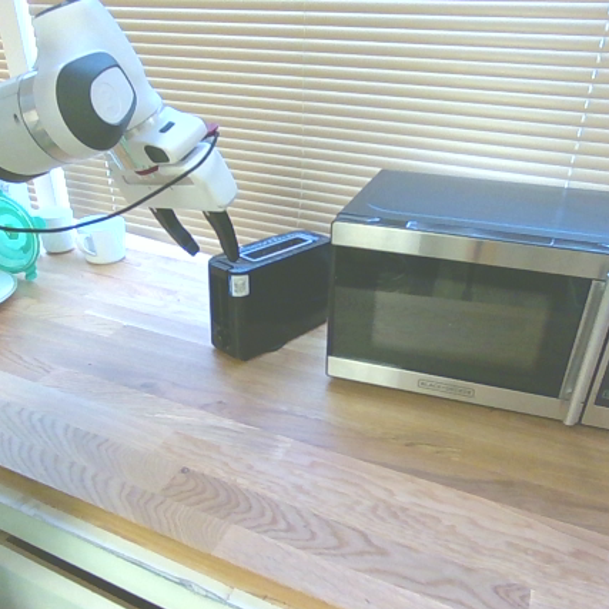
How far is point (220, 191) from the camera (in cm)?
66.5
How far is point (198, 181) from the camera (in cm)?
65.9
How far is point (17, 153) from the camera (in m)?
0.567
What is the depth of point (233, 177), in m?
0.677
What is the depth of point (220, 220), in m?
0.726
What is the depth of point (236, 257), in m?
0.777
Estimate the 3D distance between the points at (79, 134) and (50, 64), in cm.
6.7
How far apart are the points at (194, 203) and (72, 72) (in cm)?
21.1
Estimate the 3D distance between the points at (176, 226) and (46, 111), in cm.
27.9
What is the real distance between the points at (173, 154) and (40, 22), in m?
0.172
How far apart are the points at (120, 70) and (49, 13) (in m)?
0.083
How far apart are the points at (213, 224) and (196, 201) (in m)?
0.043
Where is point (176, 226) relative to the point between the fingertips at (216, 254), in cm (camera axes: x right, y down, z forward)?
-5.4, -3.8, -1.6
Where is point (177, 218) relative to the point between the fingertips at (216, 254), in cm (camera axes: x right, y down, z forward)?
-5.2, -4.8, -1.6
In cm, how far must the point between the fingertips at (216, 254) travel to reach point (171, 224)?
7.4
